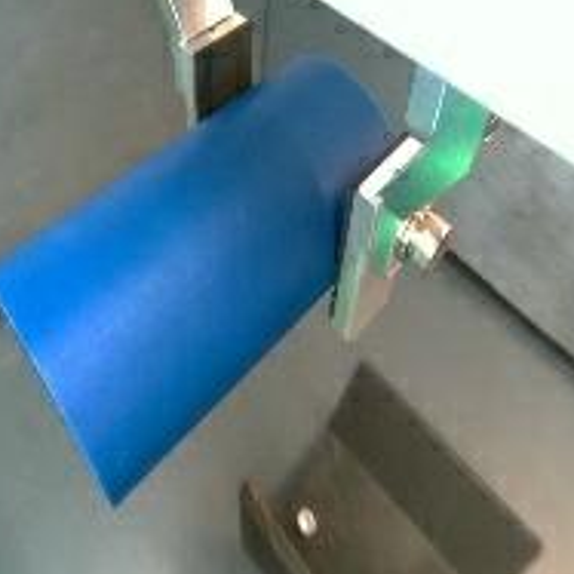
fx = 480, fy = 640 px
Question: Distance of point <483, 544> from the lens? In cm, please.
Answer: about 26.2 cm

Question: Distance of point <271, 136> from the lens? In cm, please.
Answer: about 13.0 cm

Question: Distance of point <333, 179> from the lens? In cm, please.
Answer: about 13.1 cm

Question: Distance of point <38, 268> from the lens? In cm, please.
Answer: about 10.2 cm

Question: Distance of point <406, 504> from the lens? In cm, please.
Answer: about 28.2 cm

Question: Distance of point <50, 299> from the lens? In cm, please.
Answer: about 9.8 cm

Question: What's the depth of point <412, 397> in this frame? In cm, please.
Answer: about 32.6 cm

